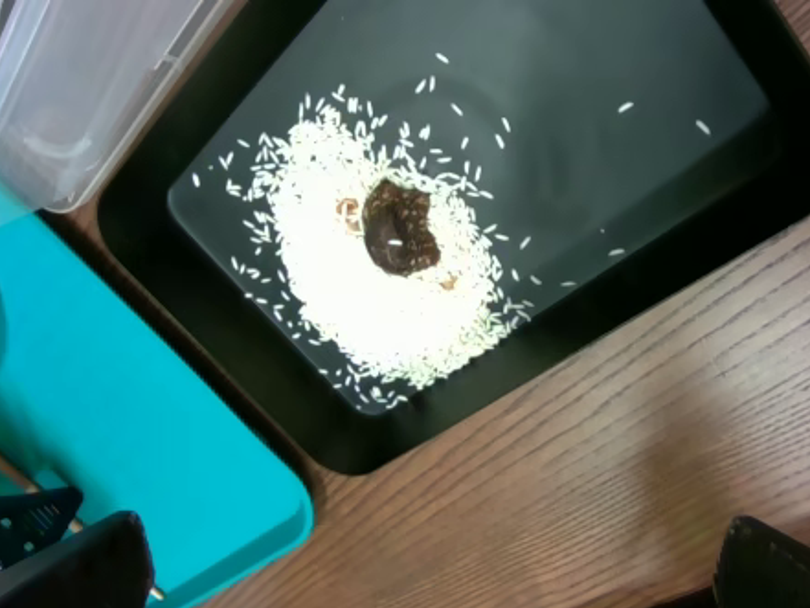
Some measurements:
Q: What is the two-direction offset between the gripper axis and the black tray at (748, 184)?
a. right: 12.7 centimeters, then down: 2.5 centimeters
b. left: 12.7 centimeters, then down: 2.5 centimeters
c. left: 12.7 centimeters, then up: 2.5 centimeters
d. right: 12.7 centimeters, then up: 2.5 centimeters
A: d
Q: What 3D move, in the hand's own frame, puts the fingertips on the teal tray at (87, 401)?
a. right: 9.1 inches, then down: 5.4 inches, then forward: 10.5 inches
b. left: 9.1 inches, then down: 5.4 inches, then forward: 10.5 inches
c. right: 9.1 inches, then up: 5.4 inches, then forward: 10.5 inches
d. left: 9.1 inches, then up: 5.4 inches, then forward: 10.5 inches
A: b
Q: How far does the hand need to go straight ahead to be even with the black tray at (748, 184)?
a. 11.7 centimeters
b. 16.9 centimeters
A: b
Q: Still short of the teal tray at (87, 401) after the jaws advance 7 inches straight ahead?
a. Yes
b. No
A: a
